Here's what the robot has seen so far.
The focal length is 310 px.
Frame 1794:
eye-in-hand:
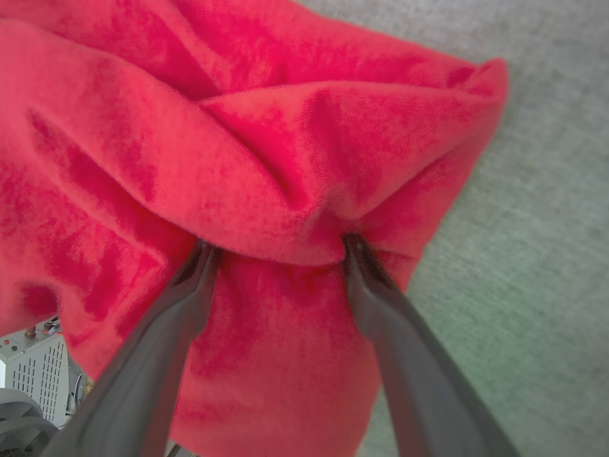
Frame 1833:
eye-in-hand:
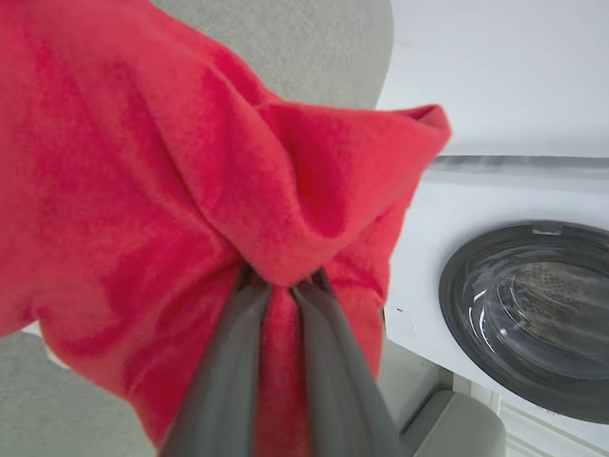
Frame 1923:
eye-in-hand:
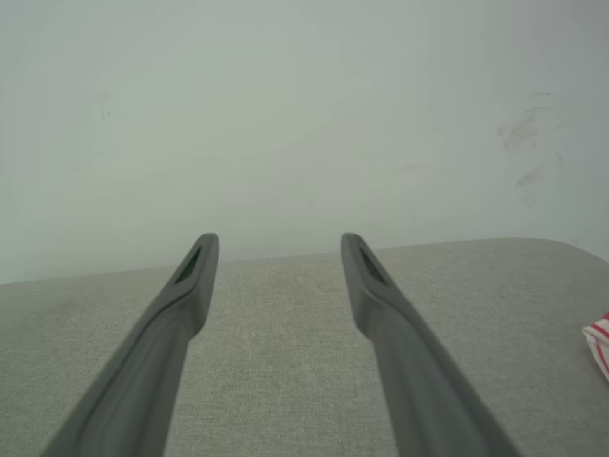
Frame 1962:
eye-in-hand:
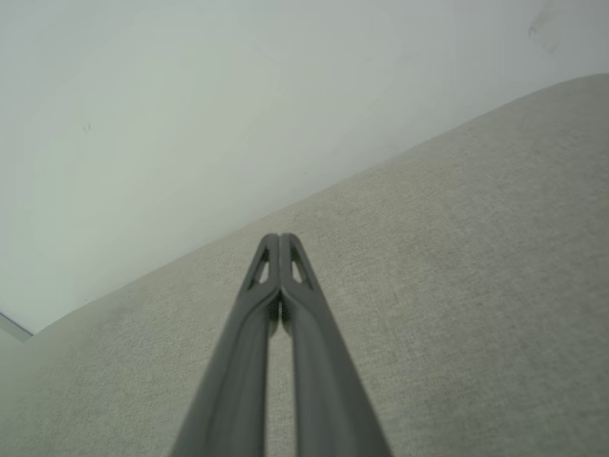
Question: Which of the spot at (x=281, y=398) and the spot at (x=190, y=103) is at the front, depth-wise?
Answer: the spot at (x=281, y=398)

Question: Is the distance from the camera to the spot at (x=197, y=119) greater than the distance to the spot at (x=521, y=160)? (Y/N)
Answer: Y

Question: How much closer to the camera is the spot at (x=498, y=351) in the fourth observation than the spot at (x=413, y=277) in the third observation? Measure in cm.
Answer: 20.5 cm

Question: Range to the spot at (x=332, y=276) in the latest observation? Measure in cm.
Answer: 28.1 cm

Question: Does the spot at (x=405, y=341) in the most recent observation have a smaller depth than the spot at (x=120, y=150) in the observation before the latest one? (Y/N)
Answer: Y

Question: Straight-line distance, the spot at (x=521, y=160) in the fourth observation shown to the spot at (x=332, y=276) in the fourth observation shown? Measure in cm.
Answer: 19.8 cm

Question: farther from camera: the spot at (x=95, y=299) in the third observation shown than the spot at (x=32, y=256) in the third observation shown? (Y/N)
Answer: N

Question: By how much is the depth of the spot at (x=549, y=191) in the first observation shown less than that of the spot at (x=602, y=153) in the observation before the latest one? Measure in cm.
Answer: 48.4 cm

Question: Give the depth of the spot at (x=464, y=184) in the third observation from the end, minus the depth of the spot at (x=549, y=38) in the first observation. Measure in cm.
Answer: 46.5 cm

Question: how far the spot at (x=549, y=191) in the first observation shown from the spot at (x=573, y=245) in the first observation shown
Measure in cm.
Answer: 1.5 cm

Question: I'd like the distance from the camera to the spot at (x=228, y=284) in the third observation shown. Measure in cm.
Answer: 40.9 cm

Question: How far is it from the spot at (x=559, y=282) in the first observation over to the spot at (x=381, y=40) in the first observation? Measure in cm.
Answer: 7.7 cm

